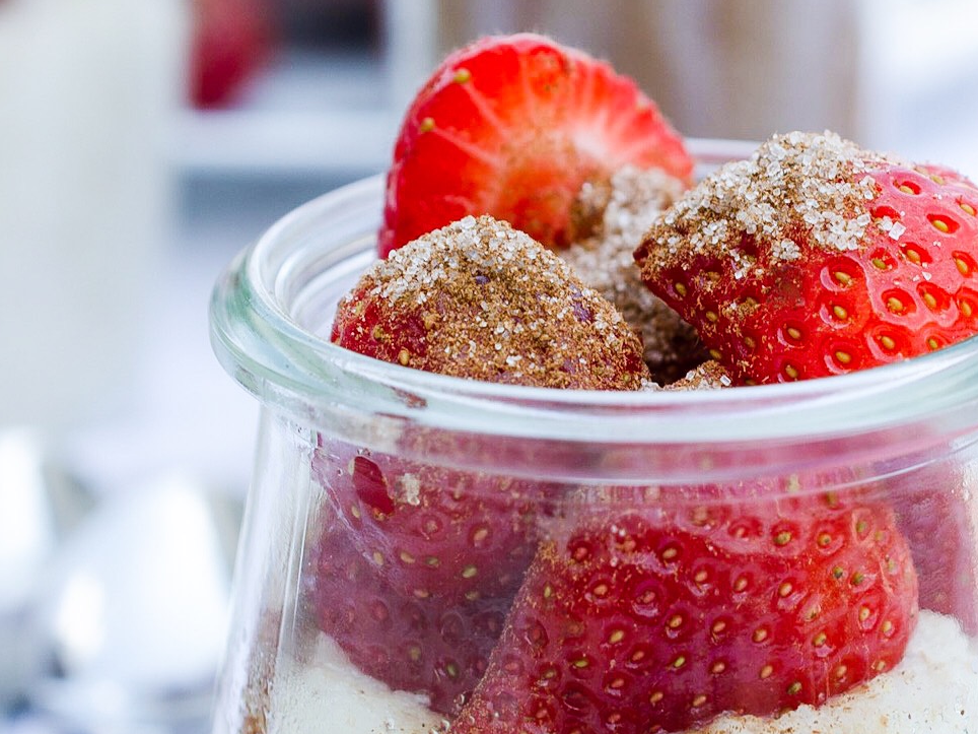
Depth-wise, of the spoon bowl located at (140, 616) and the glass jar lip located at (610, 414), the nearer is the glass jar lip.
A string stretched from the strawberry located at (439, 518) to the bowl of strawberries located at (649, 690) would measure 2 cm.
Comparing the bowl of strawberries located at (649, 690) and the surface at (933, 27), the smaller distance from the camera belongs to the bowl of strawberries located at (649, 690).
In camera coordinates, the surface at (476, 145) has a depth of 29 cm.
The surface at (737, 287) lies at roughly 27 cm from the camera.
